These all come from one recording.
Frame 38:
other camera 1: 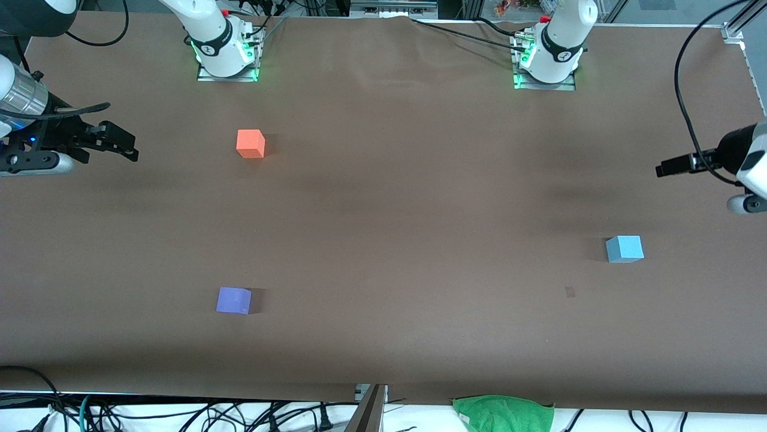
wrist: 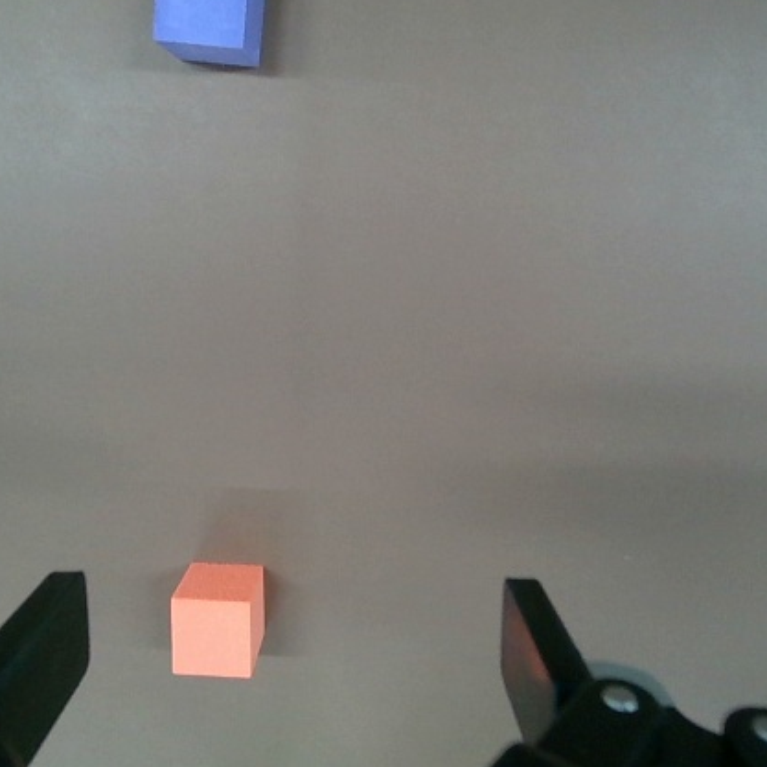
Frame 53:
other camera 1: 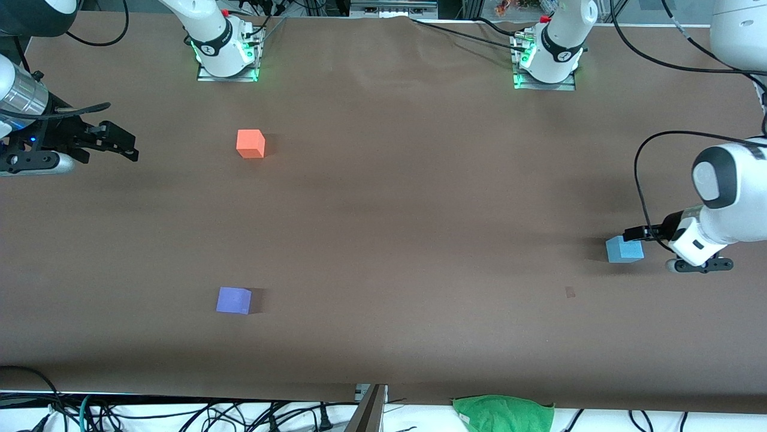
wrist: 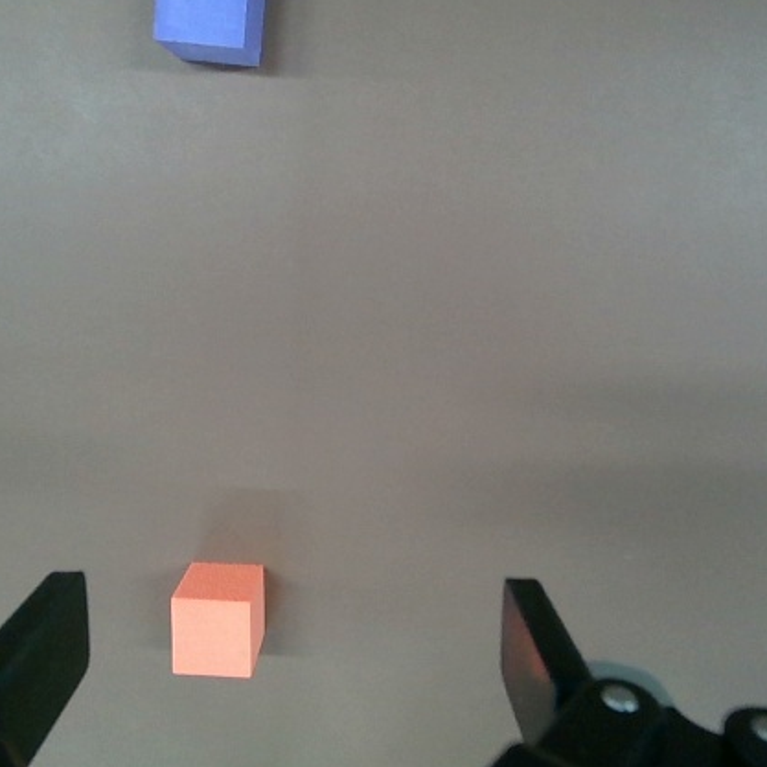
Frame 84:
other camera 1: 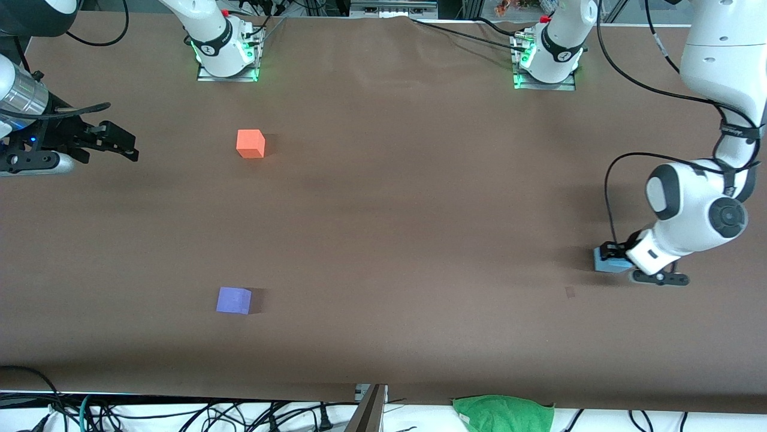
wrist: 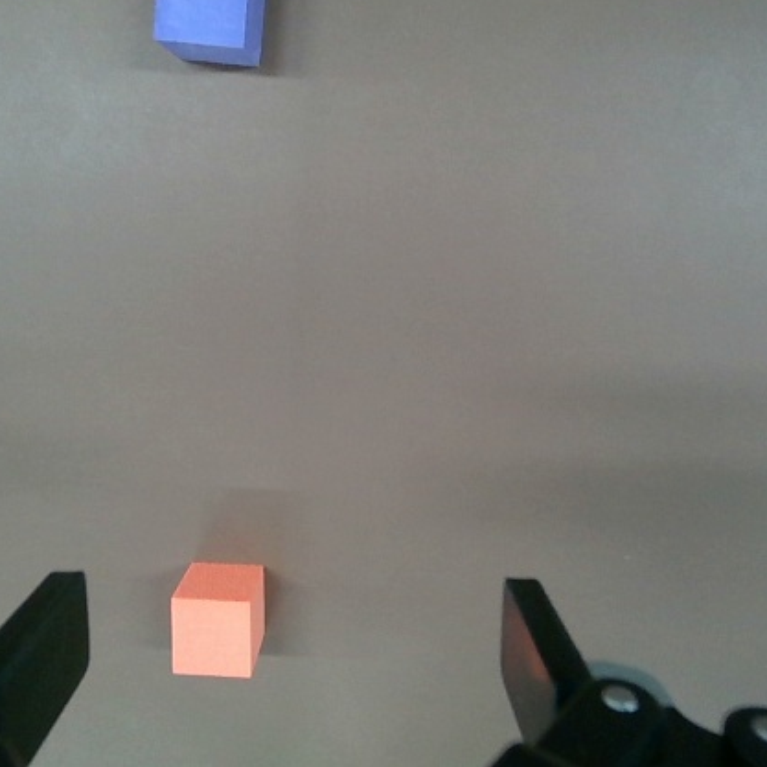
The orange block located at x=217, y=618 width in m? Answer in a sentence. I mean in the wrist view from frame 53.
The orange block located at x=217, y=618 is roughly 0.07 m across.

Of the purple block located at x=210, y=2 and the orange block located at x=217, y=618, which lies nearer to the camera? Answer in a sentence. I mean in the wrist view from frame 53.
Checking the purple block located at x=210, y=2 against the orange block located at x=217, y=618, the one with less depth is the purple block.

